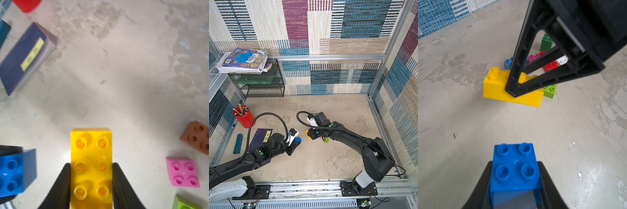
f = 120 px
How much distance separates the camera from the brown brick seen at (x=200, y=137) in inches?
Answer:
I'd estimate 7.2 inches.
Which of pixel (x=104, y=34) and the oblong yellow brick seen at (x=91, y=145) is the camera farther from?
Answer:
Pixel (x=104, y=34) lies farther out.
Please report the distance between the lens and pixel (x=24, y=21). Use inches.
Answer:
Depth: 14.4 inches.
